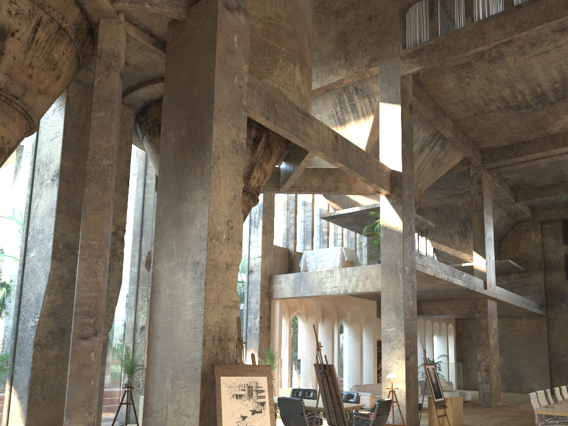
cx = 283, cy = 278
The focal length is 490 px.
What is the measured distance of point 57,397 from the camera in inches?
325

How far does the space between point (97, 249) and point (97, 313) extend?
2.76 feet

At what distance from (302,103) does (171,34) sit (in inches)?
126

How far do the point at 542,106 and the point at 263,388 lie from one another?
45.8 ft

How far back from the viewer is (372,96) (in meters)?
13.8

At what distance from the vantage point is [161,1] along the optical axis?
675cm

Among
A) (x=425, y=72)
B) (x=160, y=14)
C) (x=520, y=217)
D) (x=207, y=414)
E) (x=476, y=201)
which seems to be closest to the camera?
(x=207, y=414)

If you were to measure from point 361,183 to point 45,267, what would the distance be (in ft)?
24.7

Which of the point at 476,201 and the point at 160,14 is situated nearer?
the point at 160,14

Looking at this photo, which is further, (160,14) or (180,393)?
(160,14)

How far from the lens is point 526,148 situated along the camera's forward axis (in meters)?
17.3

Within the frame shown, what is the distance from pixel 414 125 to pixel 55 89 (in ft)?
37.4

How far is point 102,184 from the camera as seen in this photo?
657 centimetres

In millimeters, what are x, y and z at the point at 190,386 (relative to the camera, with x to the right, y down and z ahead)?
(-1118, 1292, 5833)

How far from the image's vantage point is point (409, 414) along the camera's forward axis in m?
11.4

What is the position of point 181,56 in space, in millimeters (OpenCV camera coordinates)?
(-1449, -3127, 6863)

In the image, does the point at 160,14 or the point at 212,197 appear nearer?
the point at 212,197

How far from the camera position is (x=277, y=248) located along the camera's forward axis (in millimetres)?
15515

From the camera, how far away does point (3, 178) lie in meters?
21.0

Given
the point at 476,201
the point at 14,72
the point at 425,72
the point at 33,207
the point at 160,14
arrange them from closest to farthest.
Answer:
1. the point at 14,72
2. the point at 160,14
3. the point at 33,207
4. the point at 425,72
5. the point at 476,201

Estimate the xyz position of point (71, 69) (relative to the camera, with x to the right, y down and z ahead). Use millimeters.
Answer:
(-3152, -3101, 7223)

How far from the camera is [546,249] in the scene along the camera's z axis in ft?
82.5

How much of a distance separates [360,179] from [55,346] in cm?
726
